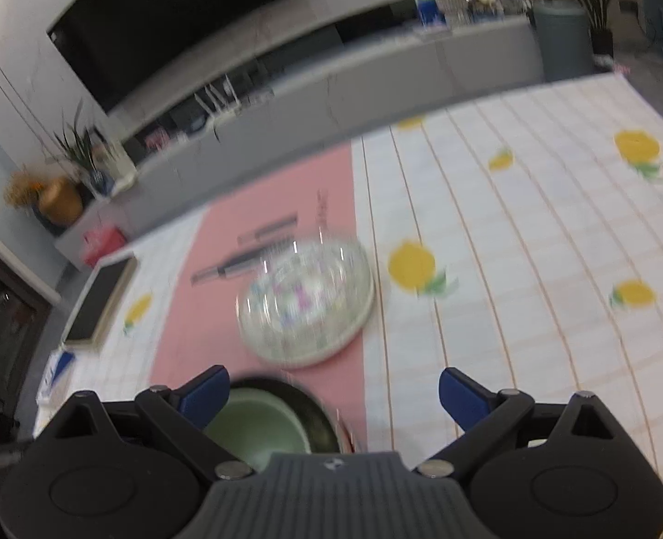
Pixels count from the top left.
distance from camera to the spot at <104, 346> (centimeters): 50.8
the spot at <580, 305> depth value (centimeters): 23.6
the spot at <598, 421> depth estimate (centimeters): 6.4
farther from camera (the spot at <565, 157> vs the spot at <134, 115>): spot at <134, 115>
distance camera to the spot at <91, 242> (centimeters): 178.5
